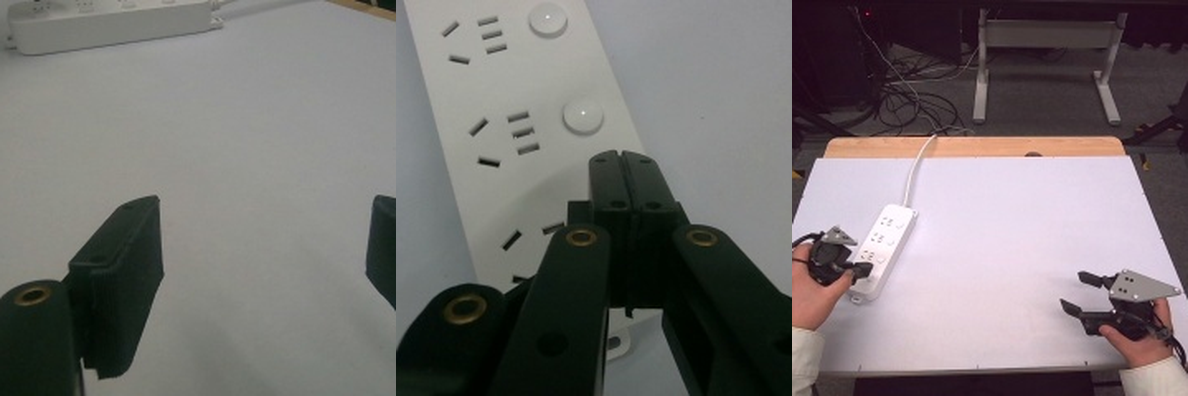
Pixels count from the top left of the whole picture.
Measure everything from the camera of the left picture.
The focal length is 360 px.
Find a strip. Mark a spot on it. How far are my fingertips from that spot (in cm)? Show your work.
Where the fingertips would meet: pixel (255, 219), depth ≈ 11.2 cm
Strip: pixel (110, 22), depth ≈ 35.7 cm
Ahead = object depth - fingertip depth = 35.7 - 11.2 = 24.5 cm
Right of the fingertips ≈ -12.6 cm
Down from the fingertips ≈ -18.2 cm
Distance = sqrt(ahead^2 + right^2 + down^2) = sqrt(24.5^2 + (-12.6)^2 + (-18.2)^2) = 33.0 cm
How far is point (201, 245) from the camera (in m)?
0.183
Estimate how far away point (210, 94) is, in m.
0.295
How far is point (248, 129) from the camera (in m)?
0.261
